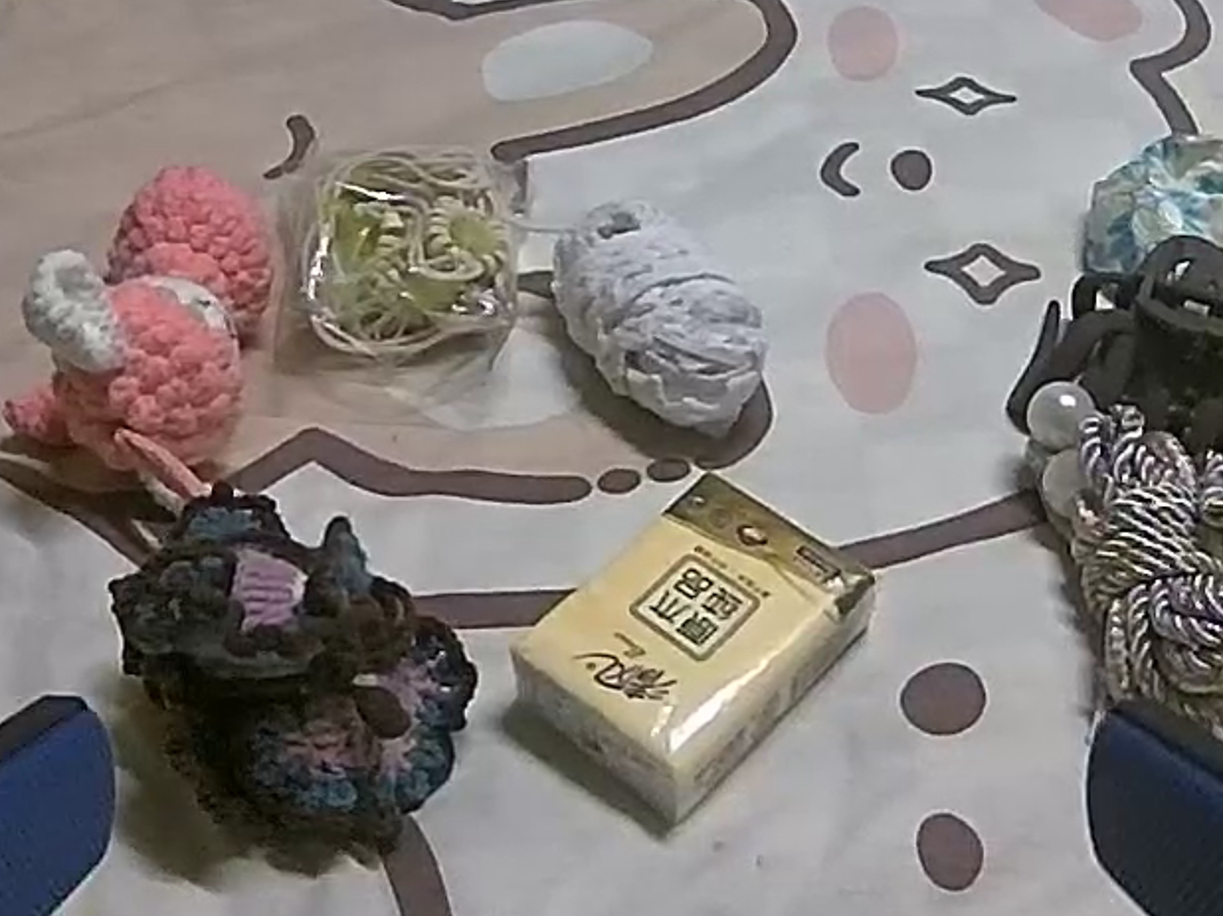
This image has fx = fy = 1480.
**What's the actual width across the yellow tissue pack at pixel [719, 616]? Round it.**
about 8 cm

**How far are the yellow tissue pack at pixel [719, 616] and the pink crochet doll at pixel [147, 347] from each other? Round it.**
about 17 cm

